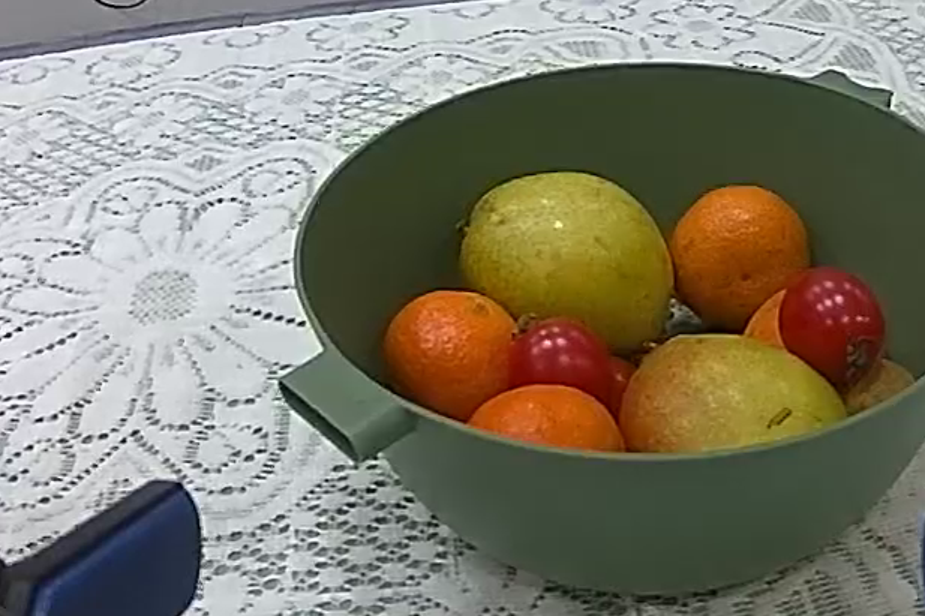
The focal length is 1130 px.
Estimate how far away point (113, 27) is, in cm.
182.1
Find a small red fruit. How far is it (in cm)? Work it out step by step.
Position in the image: (835, 330)
Edges: (787, 288), (881, 358)
Size in pixels = sqrt((881 - 787)^2 + (358 - 288)^2) = 117 px
Real size: about 3.4 cm
Depth = focal length * real size / size in pixels = 1130 * 3.4 / 117 = 32.8 cm
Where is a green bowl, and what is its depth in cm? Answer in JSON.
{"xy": [894, 209], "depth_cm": 35.4}
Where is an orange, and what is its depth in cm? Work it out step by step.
Position in the image: (444, 343)
Edges: (382, 345), (509, 361)
Size in pixels = sqrt((509 - 382)^2 + (361 - 345)^2) = 128 px
Real size: about 3.8 cm
Depth = focal length * real size / size in pixels = 1130 * 3.8 / 128 = 33.5 cm
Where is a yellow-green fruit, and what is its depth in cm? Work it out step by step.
Position in the image: (552, 242)
Edges: (467, 218), (672, 285)
Size in pixels = sqrt((672 - 467)^2 + (285 - 218)^2) = 216 px
Real size: about 6.9 cm
Depth = focal length * real size / size in pixels = 1130 * 6.9 / 216 = 36.1 cm
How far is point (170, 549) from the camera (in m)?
0.117
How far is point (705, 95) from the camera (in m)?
0.393
